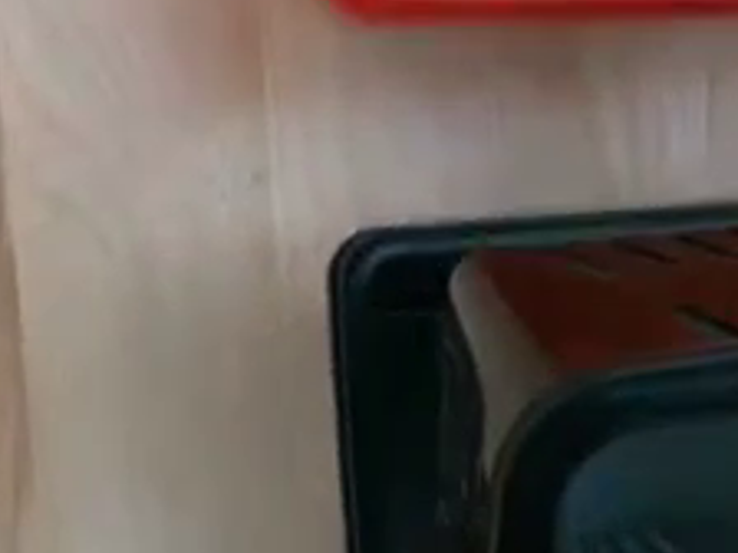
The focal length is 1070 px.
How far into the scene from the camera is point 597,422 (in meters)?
0.08

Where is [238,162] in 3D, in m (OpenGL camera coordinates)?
(-0.024, 0.020, -0.197)

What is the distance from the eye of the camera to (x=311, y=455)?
0.667 feet

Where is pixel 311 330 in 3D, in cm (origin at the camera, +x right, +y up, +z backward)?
(-1.1, -1.1, -20.2)

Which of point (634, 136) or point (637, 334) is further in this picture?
point (634, 136)

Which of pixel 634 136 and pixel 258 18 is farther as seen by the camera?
pixel 634 136

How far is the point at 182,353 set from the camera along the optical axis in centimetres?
19.5

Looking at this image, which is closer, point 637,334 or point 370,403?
point 637,334

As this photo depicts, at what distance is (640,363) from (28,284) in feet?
0.43

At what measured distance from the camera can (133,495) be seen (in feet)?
0.63

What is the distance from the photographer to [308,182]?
201 millimetres

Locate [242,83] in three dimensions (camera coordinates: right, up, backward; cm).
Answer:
(-2.3, 3.4, -19.7)

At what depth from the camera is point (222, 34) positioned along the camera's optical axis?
0.640ft

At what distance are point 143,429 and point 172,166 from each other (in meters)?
0.05

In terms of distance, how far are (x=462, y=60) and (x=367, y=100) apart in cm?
2.1

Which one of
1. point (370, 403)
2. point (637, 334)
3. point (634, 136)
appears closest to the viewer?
point (637, 334)

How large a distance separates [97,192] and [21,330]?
28mm

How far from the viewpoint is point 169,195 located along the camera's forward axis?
0.19 meters

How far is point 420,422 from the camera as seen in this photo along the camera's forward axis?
7.55 inches

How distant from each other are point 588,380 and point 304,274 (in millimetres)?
124

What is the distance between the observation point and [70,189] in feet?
0.62

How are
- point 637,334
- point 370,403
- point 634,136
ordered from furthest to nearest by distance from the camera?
point 634,136, point 370,403, point 637,334
